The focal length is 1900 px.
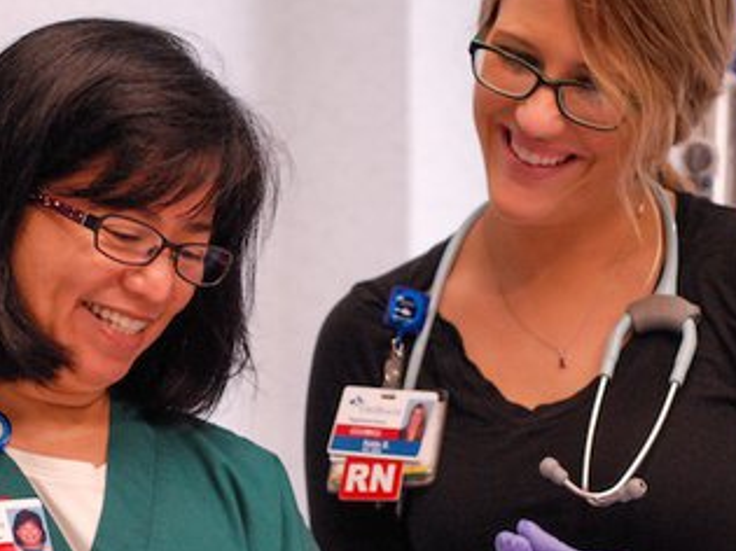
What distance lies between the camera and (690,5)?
67.5 inches

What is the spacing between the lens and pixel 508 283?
1854 millimetres

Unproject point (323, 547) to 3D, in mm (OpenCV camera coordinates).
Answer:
(-42, 261, 1819)

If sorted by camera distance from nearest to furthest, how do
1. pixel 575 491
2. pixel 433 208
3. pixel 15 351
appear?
pixel 15 351
pixel 575 491
pixel 433 208

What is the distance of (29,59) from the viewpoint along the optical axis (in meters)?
1.39

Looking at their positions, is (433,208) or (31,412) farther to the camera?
(433,208)

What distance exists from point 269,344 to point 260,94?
54 centimetres

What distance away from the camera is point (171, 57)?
57.2 inches

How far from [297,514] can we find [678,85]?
0.54 metres

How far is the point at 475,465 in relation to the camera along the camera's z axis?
1.74 metres

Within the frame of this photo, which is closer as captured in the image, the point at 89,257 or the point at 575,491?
the point at 89,257

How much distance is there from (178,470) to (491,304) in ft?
1.52

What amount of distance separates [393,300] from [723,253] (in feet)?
1.02

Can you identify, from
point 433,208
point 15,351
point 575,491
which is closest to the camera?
point 15,351

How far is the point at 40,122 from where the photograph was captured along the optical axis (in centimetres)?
137

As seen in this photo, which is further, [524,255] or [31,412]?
[524,255]

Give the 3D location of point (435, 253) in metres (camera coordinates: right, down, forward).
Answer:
(0.07, -0.02, 1.92)

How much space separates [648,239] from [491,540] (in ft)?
1.10

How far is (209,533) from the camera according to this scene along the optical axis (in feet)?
4.76

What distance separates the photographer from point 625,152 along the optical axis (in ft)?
5.64

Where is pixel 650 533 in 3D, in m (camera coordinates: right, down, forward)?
(0.25, 0.23, 1.70)

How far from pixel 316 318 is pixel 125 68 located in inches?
108

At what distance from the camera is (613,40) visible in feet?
5.55
